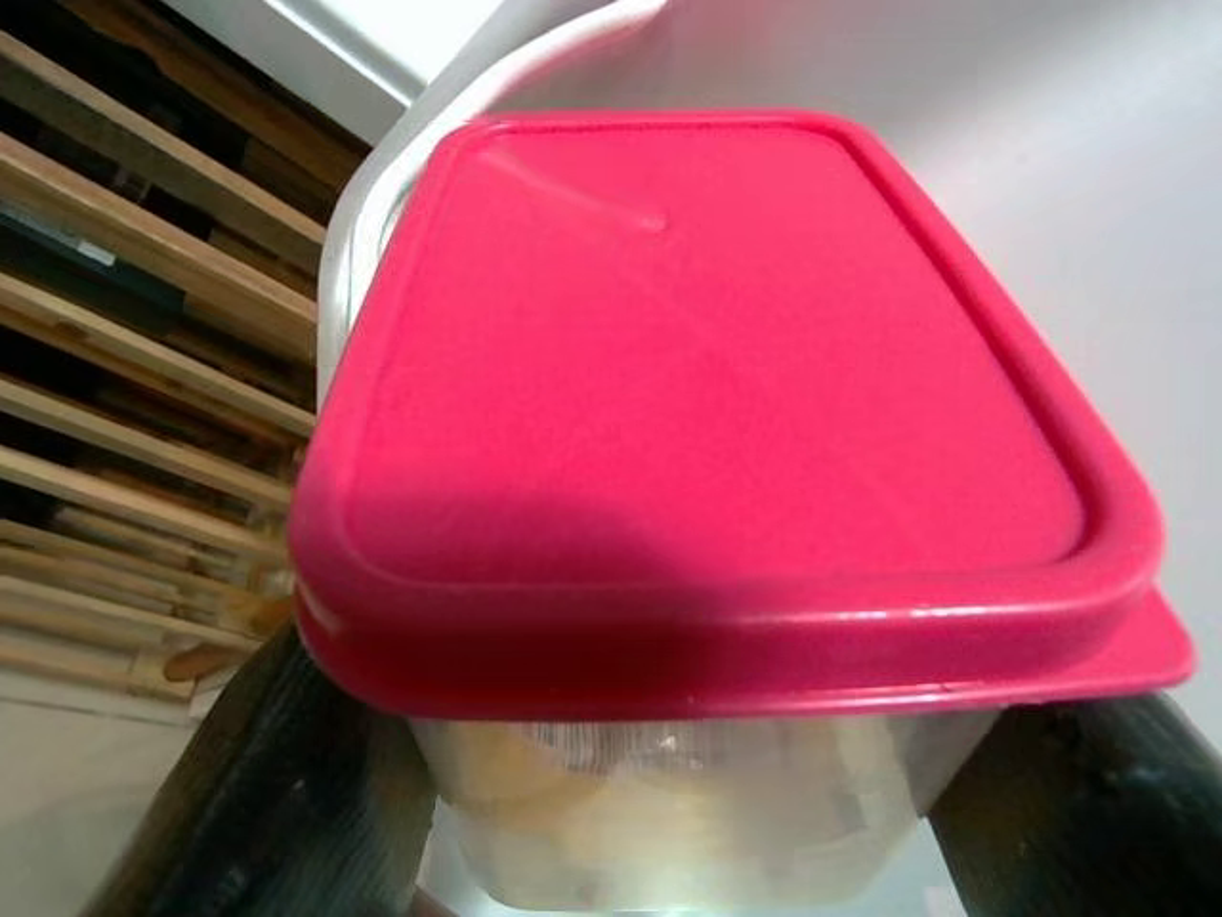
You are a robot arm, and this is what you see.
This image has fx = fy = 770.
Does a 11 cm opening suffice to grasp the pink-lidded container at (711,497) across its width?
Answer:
Yes
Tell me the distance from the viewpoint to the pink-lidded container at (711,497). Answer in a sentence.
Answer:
The pink-lidded container at (711,497) appears at a camera distance of 57 mm.
